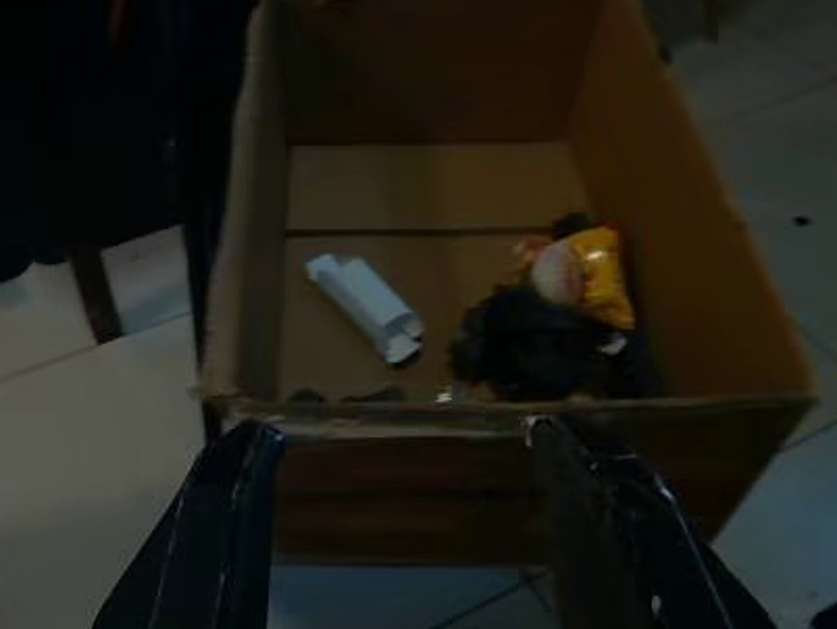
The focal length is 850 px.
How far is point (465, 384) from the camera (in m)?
0.623
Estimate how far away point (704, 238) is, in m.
0.537
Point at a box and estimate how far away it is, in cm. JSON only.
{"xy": [427, 119], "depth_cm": 80.2}
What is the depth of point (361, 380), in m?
0.637
